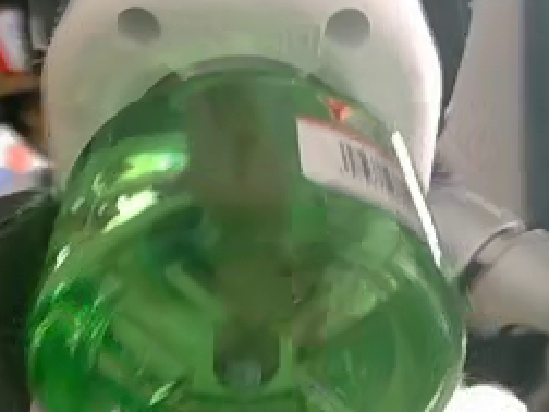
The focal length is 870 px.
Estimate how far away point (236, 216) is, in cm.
8.4
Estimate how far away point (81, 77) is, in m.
0.109
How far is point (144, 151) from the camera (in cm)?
9.5
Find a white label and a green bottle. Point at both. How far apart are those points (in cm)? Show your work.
White label: at (343, 160), depth ≈ 9.1 cm
Green bottle: at (245, 338), depth ≈ 8.8 cm
Gap in the image plane ≈ 2.1 cm
Depth gap = 9.1 - 8.8 = 0.3 cm
Distance = √(gap in the image plane² + depth gap²) = √(2.1² + 0.3²) = 2.1 cm
